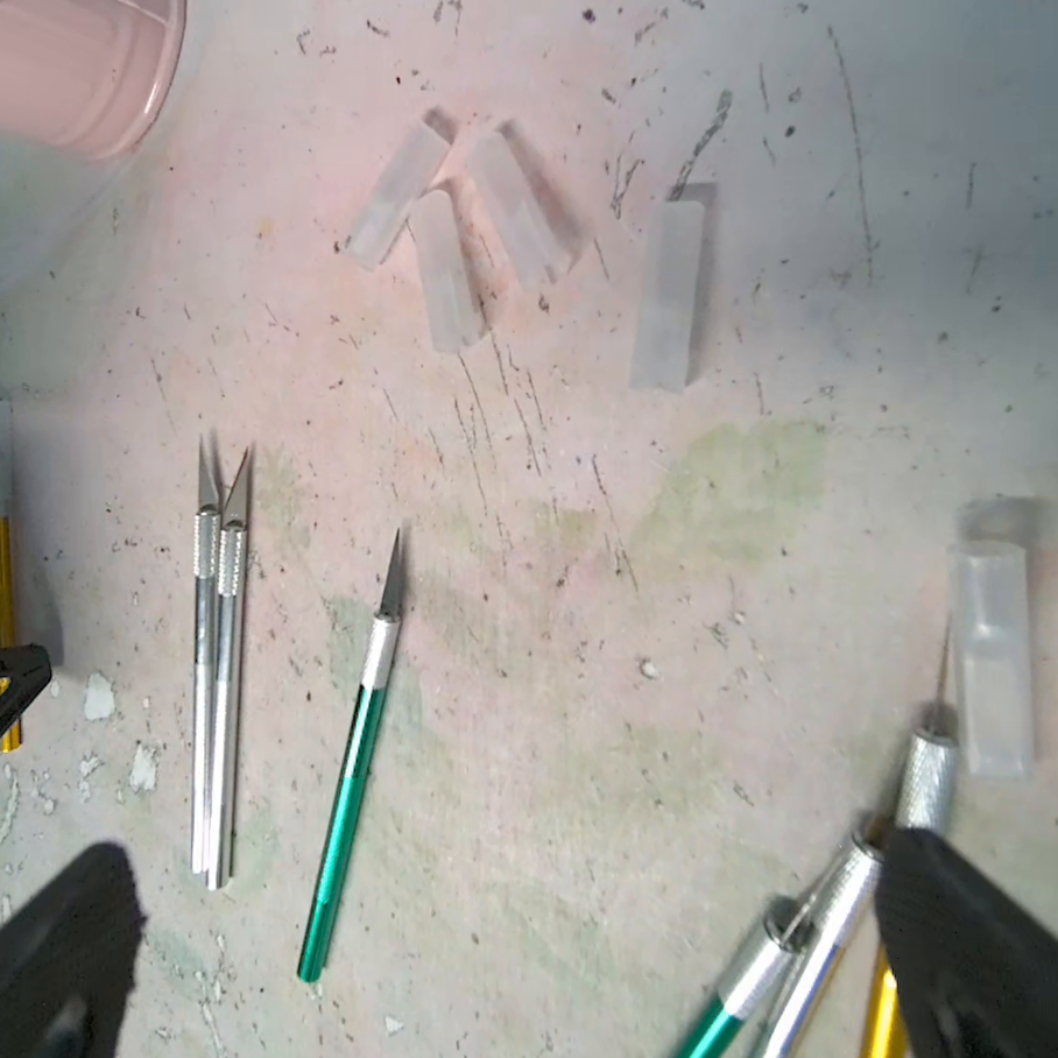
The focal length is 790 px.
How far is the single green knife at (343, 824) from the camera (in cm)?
23.8
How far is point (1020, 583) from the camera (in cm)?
14.3
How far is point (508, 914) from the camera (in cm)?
21.2
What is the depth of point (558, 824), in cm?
20.4
